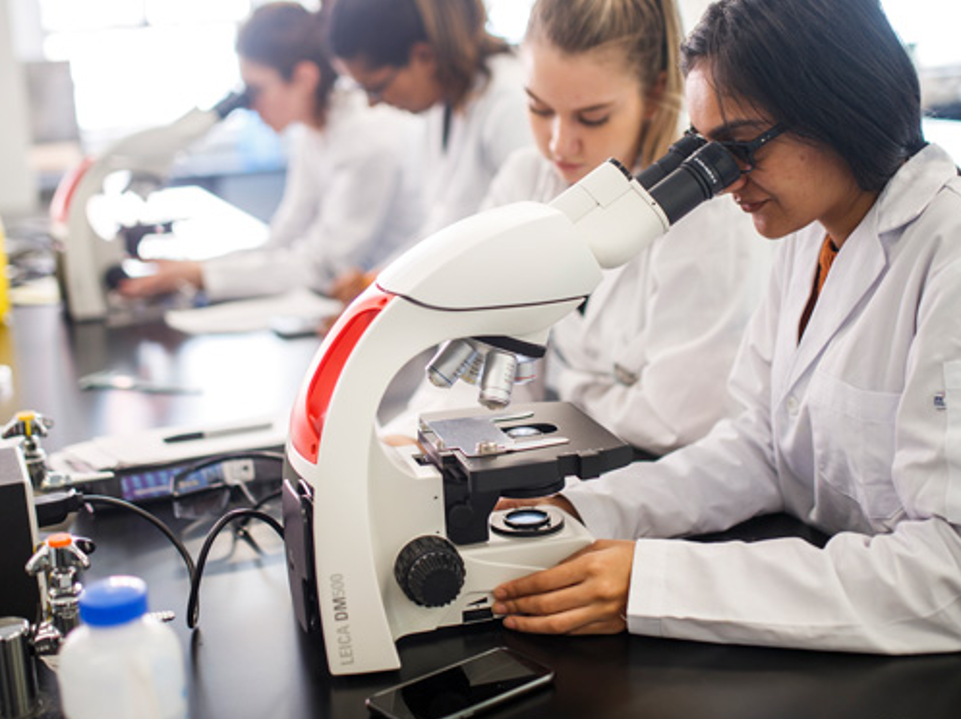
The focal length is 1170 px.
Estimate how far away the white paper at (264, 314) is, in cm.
259.4
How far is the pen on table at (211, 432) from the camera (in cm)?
163.9
